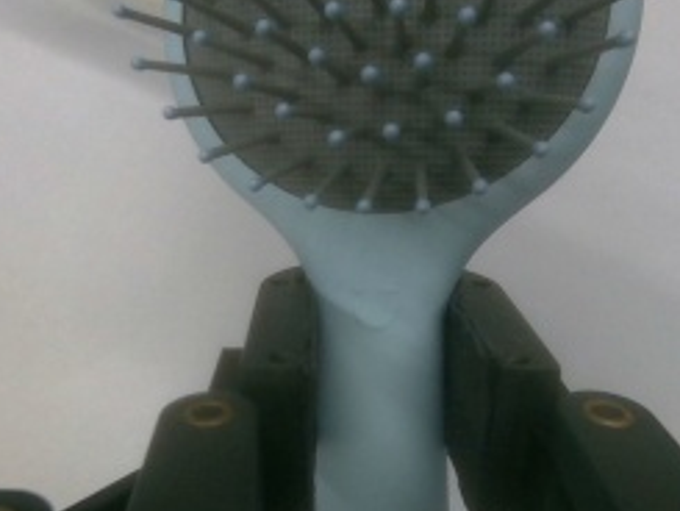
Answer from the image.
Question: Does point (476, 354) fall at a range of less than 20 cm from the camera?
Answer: Yes.

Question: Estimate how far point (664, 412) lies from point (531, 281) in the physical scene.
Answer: Roughly 0.054 m.

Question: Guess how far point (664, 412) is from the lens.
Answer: Roughly 0.179 m.

